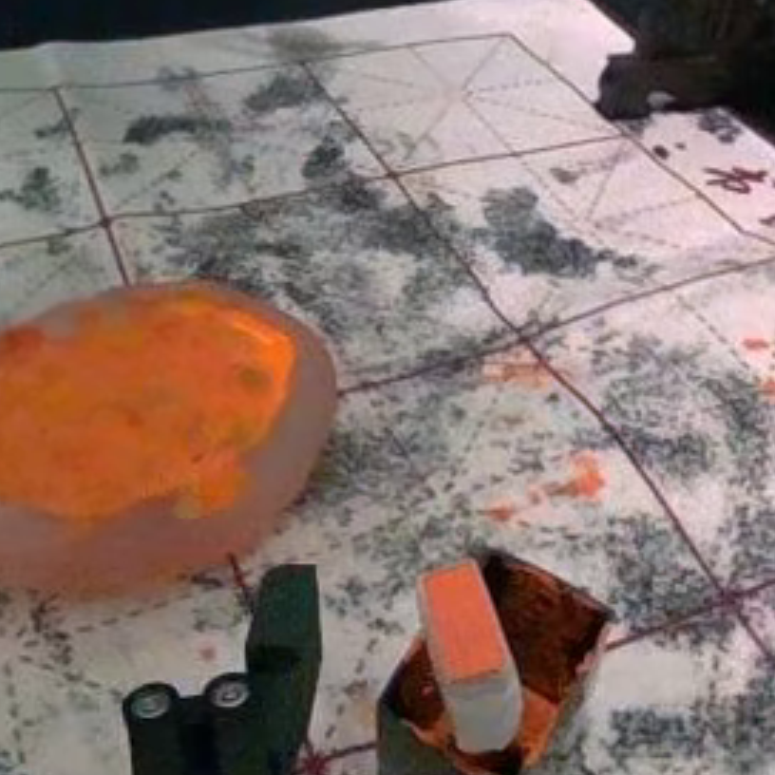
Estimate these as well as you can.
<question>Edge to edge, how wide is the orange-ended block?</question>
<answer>1.1 cm.</answer>
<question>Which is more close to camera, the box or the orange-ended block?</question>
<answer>The orange-ended block.</answer>
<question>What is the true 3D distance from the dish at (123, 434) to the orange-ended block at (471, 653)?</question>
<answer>13.8 cm.</answer>
